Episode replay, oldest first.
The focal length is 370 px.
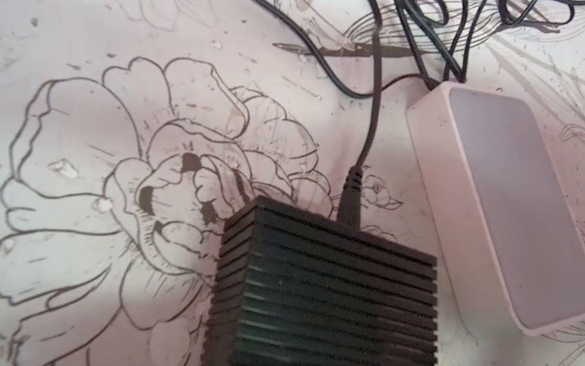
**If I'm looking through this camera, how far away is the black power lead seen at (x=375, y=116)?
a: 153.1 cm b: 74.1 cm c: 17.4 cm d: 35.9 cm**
c: 17.4 cm

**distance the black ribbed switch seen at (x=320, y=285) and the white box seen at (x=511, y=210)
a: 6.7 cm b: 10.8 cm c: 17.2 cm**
b: 10.8 cm

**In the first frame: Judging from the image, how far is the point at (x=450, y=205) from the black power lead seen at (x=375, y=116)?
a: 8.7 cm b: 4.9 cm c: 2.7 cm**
b: 4.9 cm

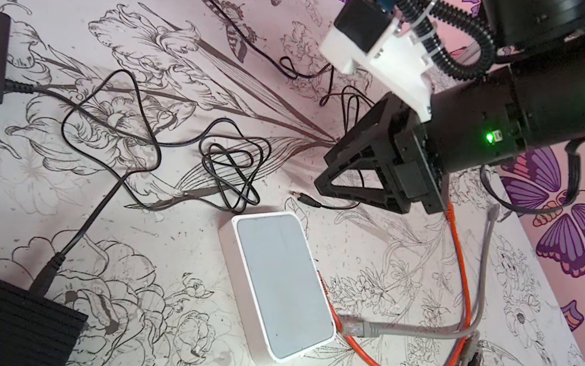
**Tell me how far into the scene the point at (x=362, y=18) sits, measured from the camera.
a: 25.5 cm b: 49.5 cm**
a: 25.5 cm

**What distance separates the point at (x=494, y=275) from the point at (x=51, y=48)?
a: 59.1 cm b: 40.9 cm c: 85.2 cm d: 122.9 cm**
a: 59.1 cm

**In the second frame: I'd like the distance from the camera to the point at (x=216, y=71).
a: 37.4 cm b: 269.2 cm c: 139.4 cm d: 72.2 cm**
a: 37.4 cm

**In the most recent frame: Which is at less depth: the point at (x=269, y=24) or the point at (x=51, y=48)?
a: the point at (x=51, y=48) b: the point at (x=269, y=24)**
a: the point at (x=51, y=48)

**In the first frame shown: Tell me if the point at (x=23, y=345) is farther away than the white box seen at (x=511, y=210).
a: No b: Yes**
a: No

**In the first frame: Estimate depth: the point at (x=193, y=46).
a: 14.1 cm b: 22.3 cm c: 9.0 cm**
a: 14.1 cm

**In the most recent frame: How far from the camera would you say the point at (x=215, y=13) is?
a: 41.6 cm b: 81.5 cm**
a: 41.6 cm

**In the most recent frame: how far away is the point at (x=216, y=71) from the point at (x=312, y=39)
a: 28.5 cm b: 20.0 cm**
b: 20.0 cm

